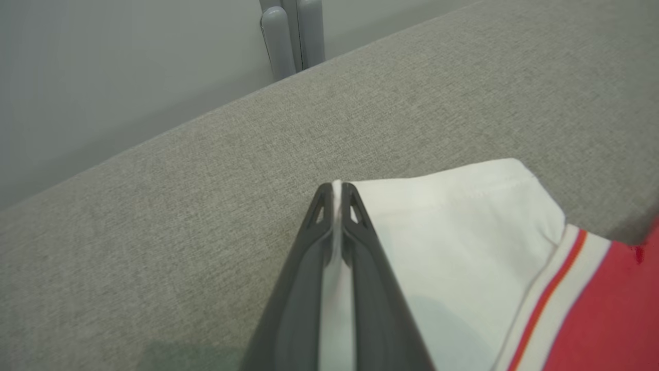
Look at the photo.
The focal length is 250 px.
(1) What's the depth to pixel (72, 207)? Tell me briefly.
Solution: Judging by eye, pixel (72, 207) is 5.2 inches from the camera.
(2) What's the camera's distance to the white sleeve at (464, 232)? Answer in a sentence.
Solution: From where the picture was taken, the white sleeve at (464, 232) is about 4.7 inches away.
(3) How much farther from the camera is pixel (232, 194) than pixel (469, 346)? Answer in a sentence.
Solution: Along the depth axis, pixel (232, 194) lies beyond pixel (469, 346) by 1.2 inches.
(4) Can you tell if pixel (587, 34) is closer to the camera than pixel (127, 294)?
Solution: no
